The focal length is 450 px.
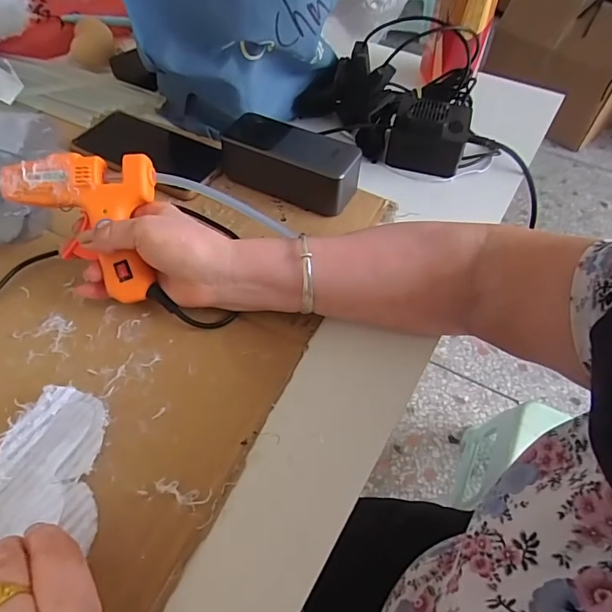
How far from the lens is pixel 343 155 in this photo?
413 millimetres

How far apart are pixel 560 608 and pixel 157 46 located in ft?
1.701

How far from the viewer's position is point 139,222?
1.026ft

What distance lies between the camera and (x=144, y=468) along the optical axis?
289 millimetres

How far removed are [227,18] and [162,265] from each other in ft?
0.808

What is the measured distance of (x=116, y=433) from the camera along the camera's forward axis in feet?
0.994

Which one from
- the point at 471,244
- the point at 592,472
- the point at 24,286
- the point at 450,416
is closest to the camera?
the point at 592,472

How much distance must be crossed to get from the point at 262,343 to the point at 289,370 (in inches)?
1.23

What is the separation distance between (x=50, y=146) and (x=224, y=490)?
421 mm

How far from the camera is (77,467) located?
0.284 meters

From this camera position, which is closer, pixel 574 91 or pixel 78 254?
pixel 78 254

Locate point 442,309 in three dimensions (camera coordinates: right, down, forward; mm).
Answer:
(100, 3, 330)

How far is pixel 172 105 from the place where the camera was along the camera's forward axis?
1.742 feet

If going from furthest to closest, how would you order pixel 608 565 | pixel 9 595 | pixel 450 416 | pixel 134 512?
1. pixel 450 416
2. pixel 134 512
3. pixel 608 565
4. pixel 9 595

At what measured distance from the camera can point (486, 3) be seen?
50.7 cm

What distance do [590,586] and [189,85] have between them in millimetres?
521

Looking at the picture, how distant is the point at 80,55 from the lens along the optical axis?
0.608m

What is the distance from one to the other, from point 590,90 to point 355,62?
63.76 inches

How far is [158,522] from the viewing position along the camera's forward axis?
271mm

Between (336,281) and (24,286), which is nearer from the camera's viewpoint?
(336,281)

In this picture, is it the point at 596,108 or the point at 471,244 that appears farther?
the point at 596,108

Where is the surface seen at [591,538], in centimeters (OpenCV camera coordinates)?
(13.4, 10.9, 21.2)

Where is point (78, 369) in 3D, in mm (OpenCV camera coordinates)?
(-167, 47, 331)
